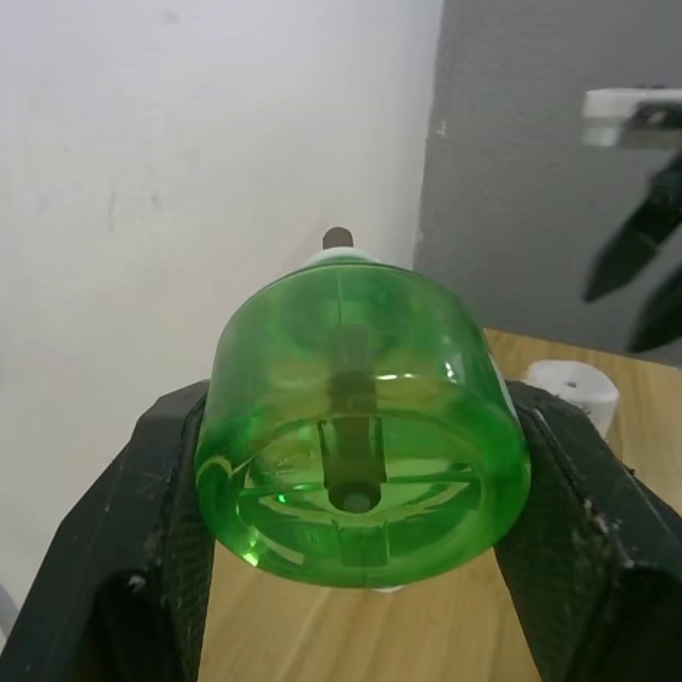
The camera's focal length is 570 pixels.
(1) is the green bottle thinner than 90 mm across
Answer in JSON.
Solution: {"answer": true}
